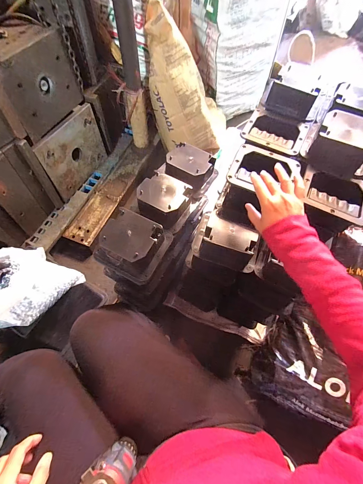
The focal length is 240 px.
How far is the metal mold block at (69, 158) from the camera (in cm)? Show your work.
Endpoints: (87, 103), (64, 201)
Real span: about 43.1 cm
Span in pixels = sqrt((87 - 64)^2 + (201 - 103)^2) = 101 px
Depth = focal length * real span / span in pixels = 240 * 43.1 / 101 = 102.4 cm
